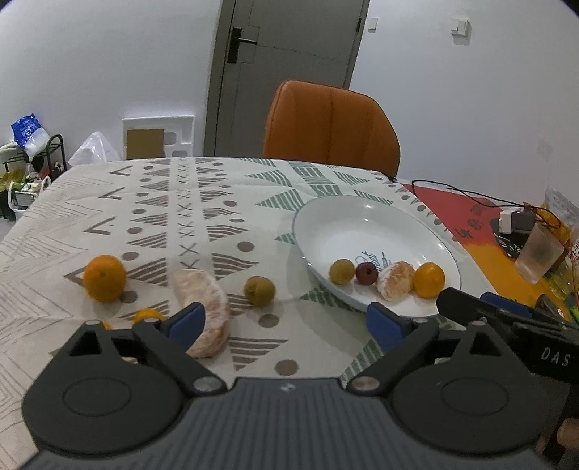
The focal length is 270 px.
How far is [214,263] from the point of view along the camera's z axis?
26.9 cm

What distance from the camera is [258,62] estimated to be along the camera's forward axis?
4.470 ft

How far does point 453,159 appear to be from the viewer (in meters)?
0.925

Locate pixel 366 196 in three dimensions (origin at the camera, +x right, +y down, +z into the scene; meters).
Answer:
(0.143, -0.082, 0.469)

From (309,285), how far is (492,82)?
3.420ft

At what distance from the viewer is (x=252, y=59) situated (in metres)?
1.342

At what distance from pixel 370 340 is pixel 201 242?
201 mm

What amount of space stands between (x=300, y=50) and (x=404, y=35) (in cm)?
65.5

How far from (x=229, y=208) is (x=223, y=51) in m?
1.439

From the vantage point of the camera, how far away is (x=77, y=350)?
0.212 feet

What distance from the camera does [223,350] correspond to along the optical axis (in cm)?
20.1

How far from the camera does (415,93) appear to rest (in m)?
1.057

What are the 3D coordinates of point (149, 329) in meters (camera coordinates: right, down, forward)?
(-0.049, 0.031, 0.083)

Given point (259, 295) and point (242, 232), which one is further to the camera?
point (242, 232)

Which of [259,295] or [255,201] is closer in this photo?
[259,295]

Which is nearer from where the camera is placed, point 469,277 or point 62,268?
point 62,268

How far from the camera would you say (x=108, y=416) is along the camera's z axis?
40mm

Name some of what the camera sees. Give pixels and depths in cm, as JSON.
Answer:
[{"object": "patterned tablecloth", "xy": [174, 203], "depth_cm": 34.8}, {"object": "green fruit", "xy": [259, 290], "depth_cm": 23.3}, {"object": "orange", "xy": [104, 277], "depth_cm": 19.1}]
